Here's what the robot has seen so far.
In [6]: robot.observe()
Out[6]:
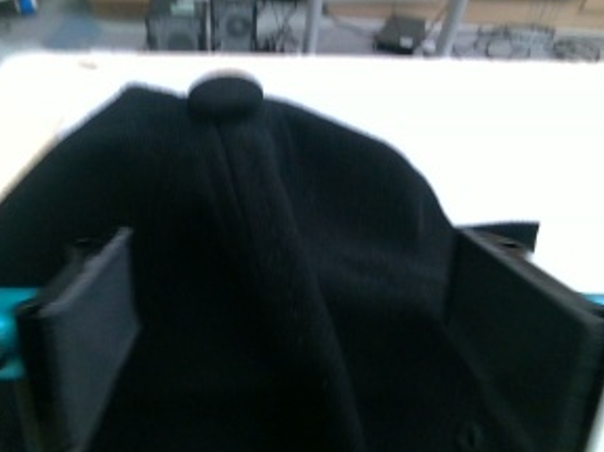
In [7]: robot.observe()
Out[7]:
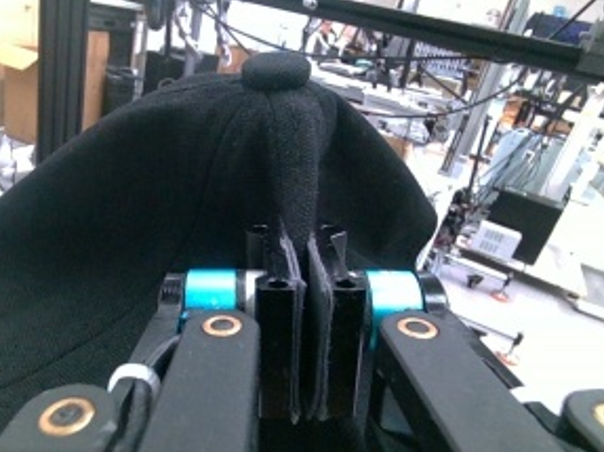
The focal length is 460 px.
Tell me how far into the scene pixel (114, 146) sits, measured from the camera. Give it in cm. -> 12.2 centimeters
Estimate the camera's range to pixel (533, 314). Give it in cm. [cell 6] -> 7.6 centimeters
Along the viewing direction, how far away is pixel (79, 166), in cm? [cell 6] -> 9.2 centimeters
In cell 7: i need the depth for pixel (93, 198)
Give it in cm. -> 12.6 centimeters
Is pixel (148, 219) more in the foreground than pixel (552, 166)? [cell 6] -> yep
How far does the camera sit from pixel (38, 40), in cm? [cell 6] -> 198.6 centimeters
